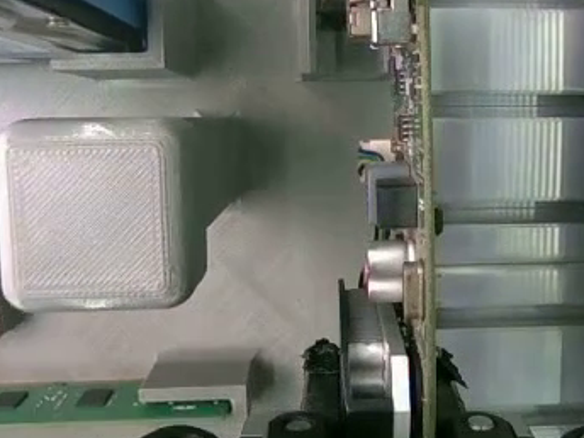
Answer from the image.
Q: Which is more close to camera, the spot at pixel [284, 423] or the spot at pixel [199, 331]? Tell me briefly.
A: The spot at pixel [284, 423], it seems.
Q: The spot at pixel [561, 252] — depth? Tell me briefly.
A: It's roughly 0.245 m from the lens.
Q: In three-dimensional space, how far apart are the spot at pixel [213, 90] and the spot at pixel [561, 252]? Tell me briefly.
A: About 0.141 m.
